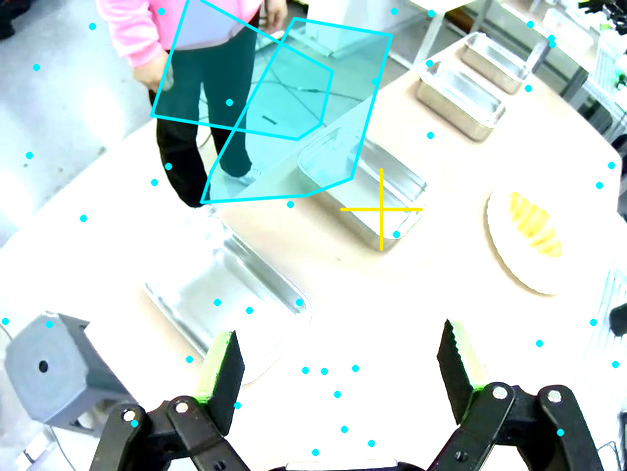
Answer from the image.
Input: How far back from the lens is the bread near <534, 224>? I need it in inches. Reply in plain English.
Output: 20.5 in or so.
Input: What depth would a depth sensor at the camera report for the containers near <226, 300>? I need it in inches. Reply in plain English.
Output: 17.1 in.
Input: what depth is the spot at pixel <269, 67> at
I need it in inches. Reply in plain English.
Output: That's 77.2 in.
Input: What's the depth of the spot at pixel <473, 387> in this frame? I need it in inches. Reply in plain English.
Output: Depth: 3.8 in.
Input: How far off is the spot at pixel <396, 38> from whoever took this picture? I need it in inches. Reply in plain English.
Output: Somewhere near 90.9 in.
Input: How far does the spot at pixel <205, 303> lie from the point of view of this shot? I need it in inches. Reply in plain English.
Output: Close to 16.9 in.
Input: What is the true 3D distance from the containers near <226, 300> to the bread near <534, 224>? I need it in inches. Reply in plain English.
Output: roughly 19.7 in
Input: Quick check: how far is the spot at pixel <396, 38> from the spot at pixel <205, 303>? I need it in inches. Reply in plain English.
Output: I get 101.2 in.
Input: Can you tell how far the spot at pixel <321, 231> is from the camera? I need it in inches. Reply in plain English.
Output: Around 19.7 in.
